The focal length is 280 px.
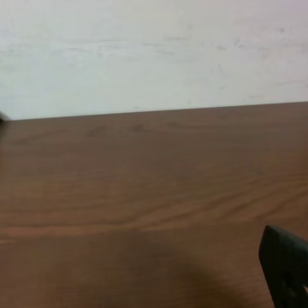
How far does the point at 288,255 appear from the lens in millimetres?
87

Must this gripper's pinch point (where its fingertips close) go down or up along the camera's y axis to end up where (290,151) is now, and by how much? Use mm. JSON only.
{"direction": "up", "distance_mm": 38}

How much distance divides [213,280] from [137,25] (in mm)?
456

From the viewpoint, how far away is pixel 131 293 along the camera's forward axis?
25.7cm

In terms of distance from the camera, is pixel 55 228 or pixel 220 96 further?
pixel 220 96

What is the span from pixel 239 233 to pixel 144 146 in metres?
0.224

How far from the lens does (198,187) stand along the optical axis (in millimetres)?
400

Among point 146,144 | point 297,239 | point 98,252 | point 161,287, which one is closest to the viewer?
point 297,239

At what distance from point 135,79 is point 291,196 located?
35.9cm

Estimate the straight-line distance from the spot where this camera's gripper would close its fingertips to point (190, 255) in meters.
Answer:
0.225

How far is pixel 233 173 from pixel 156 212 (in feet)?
0.488

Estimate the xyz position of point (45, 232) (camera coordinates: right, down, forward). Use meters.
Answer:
(-0.128, 0.092, 0.311)

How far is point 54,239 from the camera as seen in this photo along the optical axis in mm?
303

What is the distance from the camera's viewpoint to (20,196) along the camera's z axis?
1.187ft

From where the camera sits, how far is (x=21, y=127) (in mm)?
539

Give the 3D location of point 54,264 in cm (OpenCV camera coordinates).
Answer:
(-10.3, 11.5, 27.5)

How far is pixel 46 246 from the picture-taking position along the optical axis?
0.294 m

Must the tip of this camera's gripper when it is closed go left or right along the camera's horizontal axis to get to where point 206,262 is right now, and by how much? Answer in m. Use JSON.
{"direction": "right", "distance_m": 0.066}

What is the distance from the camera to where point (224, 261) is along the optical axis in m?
0.298

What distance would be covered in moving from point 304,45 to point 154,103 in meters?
0.334

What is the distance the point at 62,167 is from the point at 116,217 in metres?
0.143

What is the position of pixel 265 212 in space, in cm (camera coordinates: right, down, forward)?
(13.6, 7.3, 36.5)

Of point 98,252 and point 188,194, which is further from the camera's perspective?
point 188,194

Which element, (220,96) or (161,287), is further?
(220,96)

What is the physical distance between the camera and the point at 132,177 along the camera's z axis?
413 millimetres

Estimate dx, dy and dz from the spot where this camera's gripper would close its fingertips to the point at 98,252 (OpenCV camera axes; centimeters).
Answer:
(-4.6, 7.1, 20.1)

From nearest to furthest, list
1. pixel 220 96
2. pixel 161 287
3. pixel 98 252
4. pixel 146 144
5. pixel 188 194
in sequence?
1. pixel 161 287
2. pixel 98 252
3. pixel 188 194
4. pixel 146 144
5. pixel 220 96
